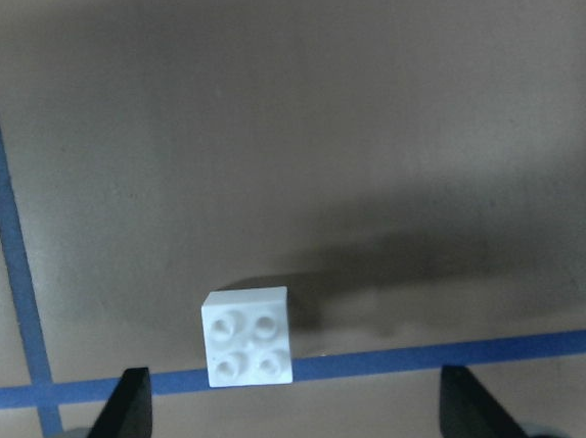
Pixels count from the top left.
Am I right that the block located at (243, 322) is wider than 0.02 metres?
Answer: Yes.
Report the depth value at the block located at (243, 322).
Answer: Around 16.9 centimetres.
